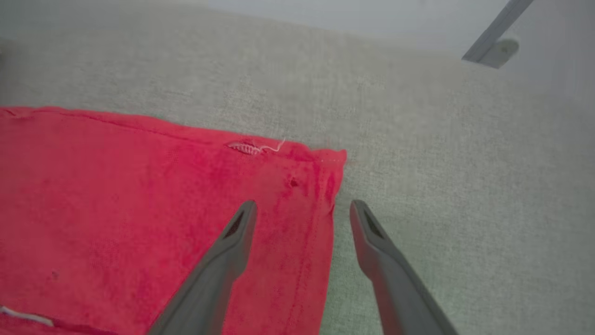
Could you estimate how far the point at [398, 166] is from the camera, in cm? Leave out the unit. 16.8
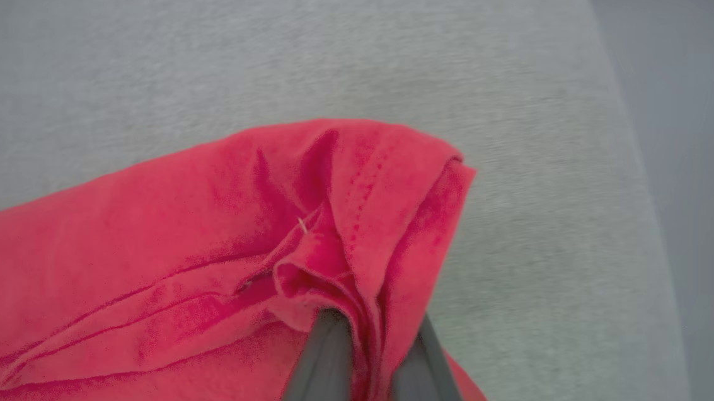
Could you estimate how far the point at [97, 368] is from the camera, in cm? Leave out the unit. 15.7
